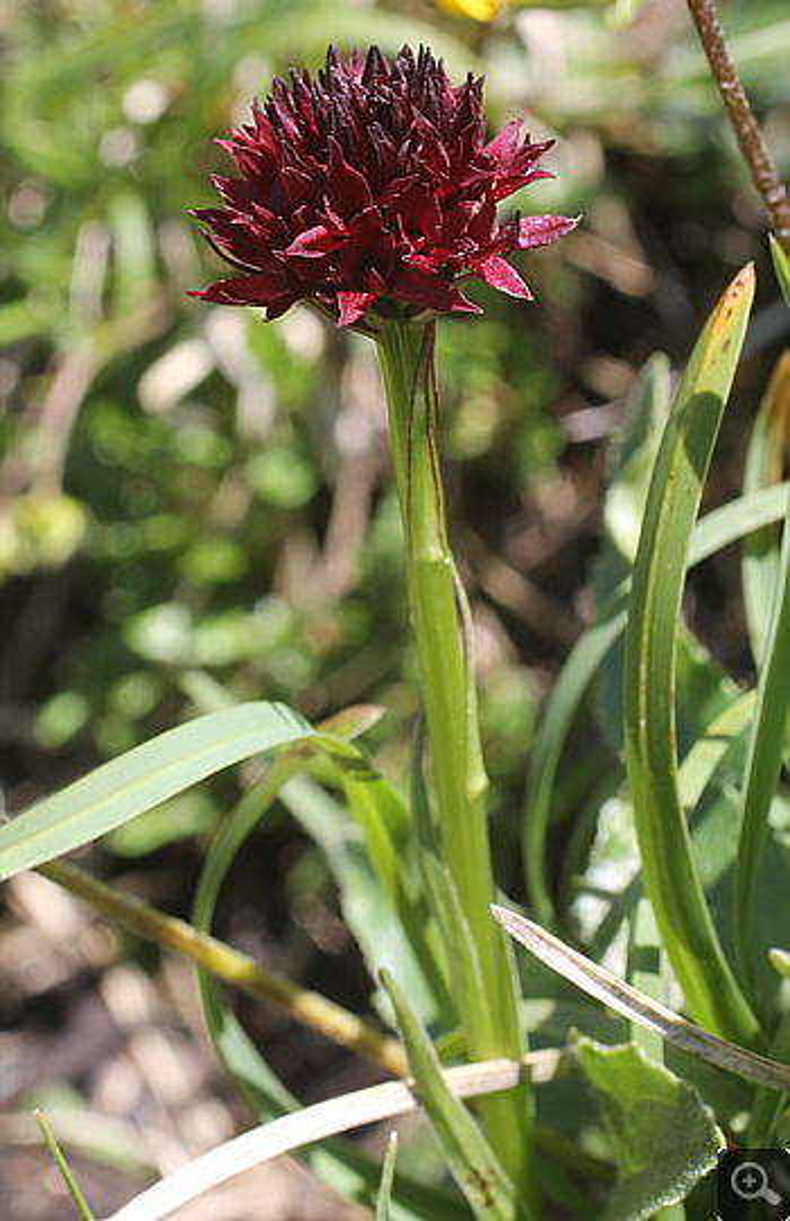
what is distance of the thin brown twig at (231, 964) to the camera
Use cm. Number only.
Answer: 10.1
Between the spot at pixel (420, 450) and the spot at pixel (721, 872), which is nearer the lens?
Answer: spot at pixel (420, 450)
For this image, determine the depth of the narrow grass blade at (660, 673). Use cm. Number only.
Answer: 8.9
